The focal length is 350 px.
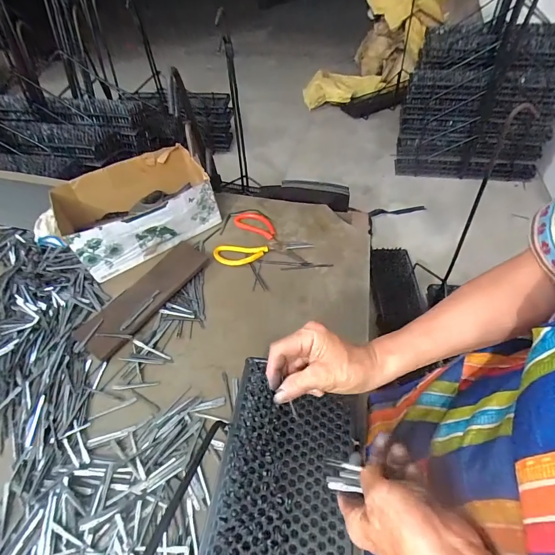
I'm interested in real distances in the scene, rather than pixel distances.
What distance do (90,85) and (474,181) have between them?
1736 mm

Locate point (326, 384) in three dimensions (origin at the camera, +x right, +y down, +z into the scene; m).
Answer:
(0.048, 0.103, 0.337)

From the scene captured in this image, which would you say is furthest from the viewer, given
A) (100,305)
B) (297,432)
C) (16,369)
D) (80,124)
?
(80,124)

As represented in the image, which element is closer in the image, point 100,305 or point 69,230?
point 100,305

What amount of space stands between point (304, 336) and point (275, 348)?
32 millimetres

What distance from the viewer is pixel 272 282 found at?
0.639m

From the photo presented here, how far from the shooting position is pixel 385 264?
125.6cm

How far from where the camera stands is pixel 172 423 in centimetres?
48.0

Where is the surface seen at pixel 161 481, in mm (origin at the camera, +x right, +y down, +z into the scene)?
(-144, 253, 432)

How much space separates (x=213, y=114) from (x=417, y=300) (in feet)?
5.129

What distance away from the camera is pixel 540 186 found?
1.476 m

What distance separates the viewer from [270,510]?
34.7 centimetres

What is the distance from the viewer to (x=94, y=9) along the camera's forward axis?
1518 mm

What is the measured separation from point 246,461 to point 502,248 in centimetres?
148.2

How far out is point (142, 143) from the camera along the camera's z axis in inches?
53.62

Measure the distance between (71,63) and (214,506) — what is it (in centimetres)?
174.4

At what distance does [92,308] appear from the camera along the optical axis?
2.081ft

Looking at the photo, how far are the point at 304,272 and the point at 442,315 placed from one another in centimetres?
31.8

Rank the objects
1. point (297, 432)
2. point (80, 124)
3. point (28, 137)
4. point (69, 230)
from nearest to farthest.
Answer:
point (297, 432)
point (69, 230)
point (28, 137)
point (80, 124)

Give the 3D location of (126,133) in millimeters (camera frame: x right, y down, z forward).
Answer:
(-565, -537, 1301)

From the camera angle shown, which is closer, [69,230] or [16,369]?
[16,369]

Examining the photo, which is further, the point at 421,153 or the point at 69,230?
the point at 421,153

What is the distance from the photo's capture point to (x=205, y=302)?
0.618 metres
